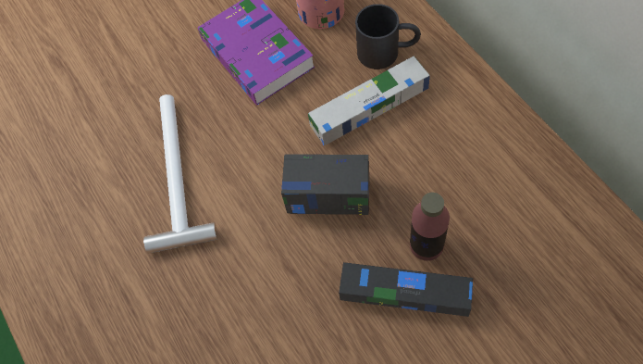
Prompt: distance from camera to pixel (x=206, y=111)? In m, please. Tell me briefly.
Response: The z-distance from the camera to pixel (x=206, y=111) is 1.230 metres.

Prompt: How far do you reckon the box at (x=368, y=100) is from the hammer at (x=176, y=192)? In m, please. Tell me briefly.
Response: Taking depth into account, the box at (x=368, y=100) and the hammer at (x=176, y=192) are 0.341 metres apart.

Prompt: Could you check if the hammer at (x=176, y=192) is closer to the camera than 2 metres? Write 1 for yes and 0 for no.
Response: 1

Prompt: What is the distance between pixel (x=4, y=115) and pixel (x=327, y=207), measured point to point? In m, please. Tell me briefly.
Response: As the crow flies, pixel (x=4, y=115) to pixel (x=327, y=207) is 0.611 metres.

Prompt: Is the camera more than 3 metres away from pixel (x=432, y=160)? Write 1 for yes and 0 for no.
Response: 0

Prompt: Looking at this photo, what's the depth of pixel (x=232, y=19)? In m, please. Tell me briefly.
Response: From the viewpoint of this photo, pixel (x=232, y=19) is 1.268 metres away.

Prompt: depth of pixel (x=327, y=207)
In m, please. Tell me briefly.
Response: In camera coordinates, pixel (x=327, y=207) has a depth of 1.103 metres.

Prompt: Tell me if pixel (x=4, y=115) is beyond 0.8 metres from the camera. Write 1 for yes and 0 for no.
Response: 1

